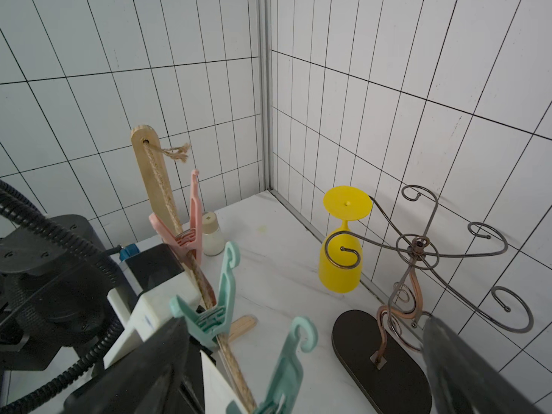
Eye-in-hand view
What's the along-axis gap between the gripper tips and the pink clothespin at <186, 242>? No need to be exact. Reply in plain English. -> Something like 9 cm.
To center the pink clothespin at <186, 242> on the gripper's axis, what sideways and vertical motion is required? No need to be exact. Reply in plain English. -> Move the gripper 9 cm to the left and 3 cm down.
